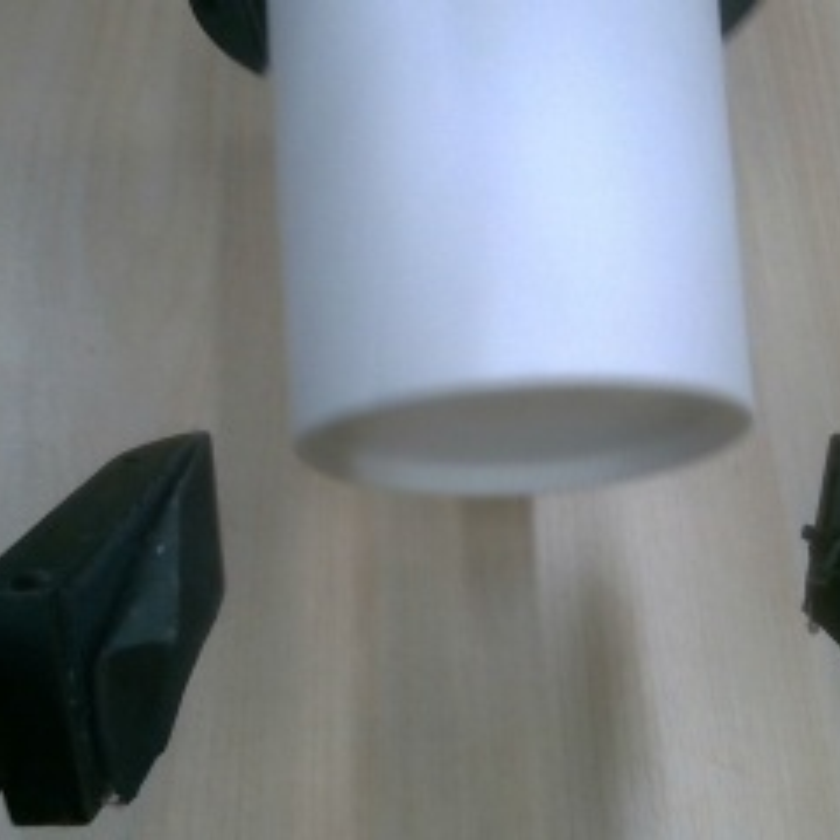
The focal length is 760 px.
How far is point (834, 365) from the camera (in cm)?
16.1
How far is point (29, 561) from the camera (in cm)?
6.5
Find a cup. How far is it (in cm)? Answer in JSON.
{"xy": [509, 229], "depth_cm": 7.5}
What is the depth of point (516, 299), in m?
0.074
